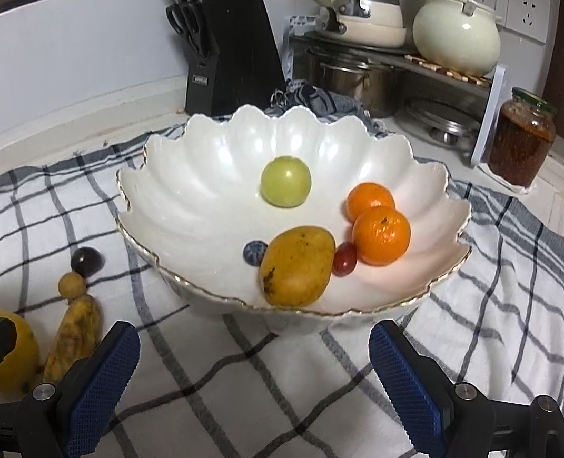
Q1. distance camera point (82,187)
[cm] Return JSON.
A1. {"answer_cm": 33.4}

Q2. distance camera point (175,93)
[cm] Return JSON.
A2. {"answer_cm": 51.3}

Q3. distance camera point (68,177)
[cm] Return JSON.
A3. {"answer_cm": 34.7}

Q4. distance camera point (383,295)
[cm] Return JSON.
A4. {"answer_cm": 22.2}

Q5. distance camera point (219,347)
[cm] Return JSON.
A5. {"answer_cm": 20.2}

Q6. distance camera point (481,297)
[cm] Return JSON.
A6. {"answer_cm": 24.7}

